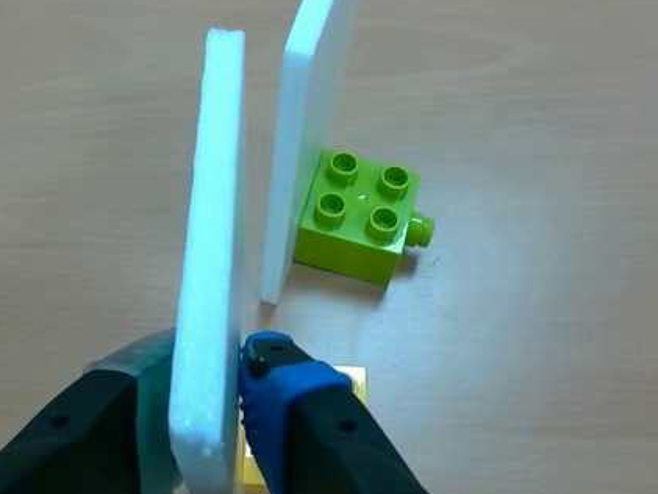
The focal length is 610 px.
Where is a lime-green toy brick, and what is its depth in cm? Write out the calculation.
Location: (358, 224)
Edge pixels: (351, 275), (384, 162)
Size in the image = √((384 − 351)² + (275 − 162)²) = 118 px
Real size ≈ 3.8 cm
Distance from the camera = focal length × real size / size in the image = 610 × 3.8 / 118 = 19.6 cm
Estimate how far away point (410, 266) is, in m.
0.21
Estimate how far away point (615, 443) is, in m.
0.19
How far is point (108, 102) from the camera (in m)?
0.23
